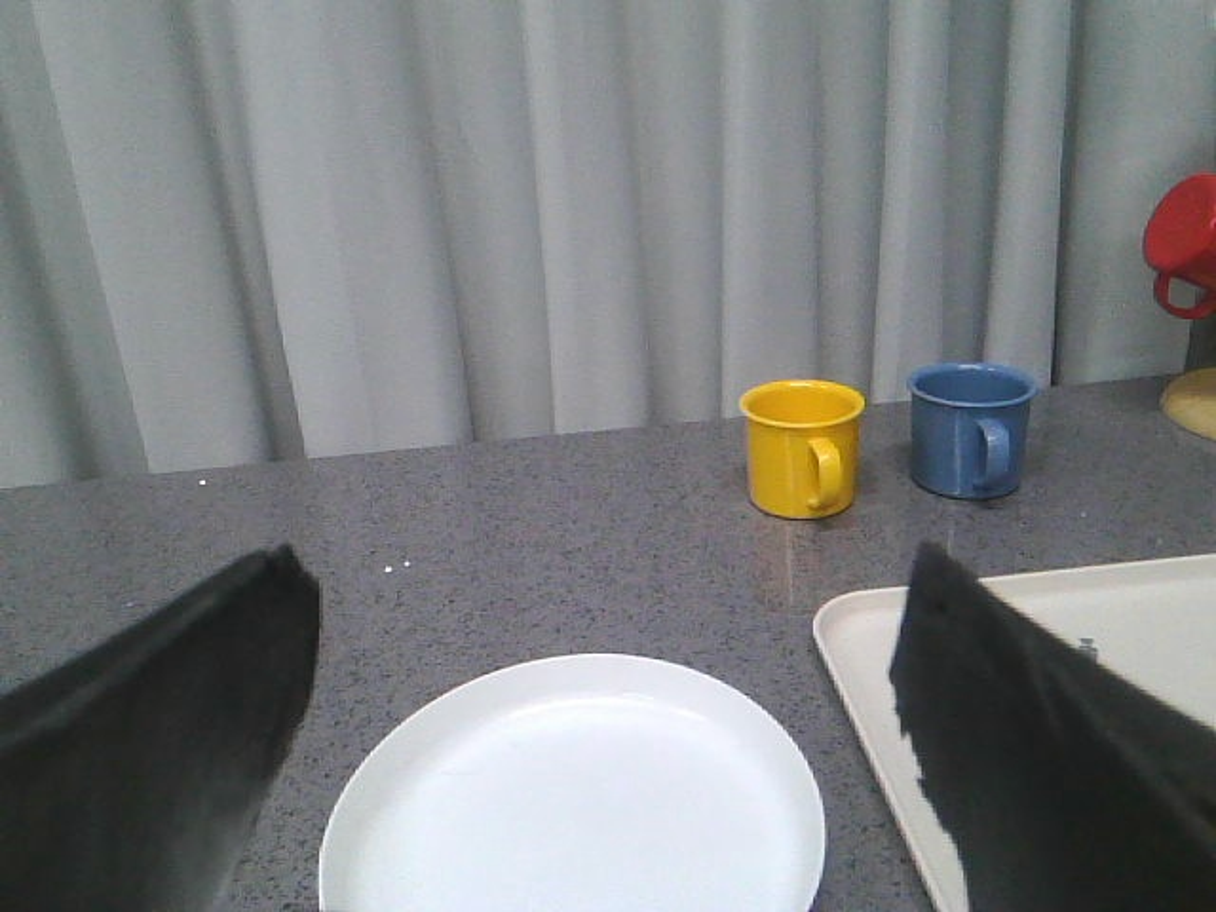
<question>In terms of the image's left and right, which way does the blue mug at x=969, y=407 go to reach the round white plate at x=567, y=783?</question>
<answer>Left</answer>
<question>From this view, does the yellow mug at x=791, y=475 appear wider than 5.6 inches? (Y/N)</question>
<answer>N</answer>
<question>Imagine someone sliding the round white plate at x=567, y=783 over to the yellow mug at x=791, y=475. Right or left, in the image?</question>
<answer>Right</answer>
